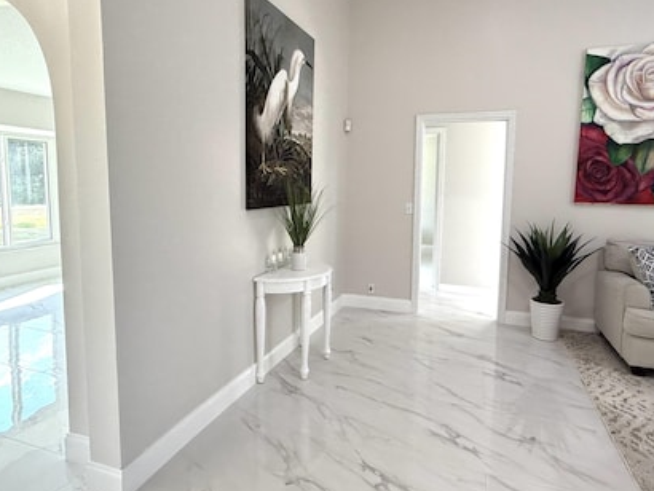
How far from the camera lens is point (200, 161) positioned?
2047mm

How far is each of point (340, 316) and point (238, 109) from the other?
2.36 meters

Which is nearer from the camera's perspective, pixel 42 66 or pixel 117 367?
pixel 117 367

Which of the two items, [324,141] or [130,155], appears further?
[324,141]

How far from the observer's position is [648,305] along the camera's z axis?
2.79 meters

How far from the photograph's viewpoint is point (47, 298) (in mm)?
4687

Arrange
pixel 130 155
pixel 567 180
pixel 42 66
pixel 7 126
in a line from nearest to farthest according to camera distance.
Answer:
pixel 130 155, pixel 567 180, pixel 42 66, pixel 7 126

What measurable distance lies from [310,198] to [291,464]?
1.90 m

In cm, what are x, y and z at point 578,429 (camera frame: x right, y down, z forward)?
(133, 96, 223)

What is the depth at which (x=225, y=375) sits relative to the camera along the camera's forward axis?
2404 mm

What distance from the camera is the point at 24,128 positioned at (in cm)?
544

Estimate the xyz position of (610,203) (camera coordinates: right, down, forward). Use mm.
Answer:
(2390, -365, 3432)

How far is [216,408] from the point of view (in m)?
2.32

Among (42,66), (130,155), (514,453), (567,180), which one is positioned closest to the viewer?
(130,155)

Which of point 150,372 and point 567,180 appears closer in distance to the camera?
point 150,372

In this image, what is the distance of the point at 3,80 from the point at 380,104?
4.39 meters

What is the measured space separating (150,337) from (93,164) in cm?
76

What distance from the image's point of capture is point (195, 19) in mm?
1922

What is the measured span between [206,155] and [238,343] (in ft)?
3.68

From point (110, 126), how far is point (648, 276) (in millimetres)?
3448

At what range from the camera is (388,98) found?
3.97 m

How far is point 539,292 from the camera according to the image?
356 centimetres

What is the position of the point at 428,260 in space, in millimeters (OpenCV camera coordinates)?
(1295, 177, 5286)
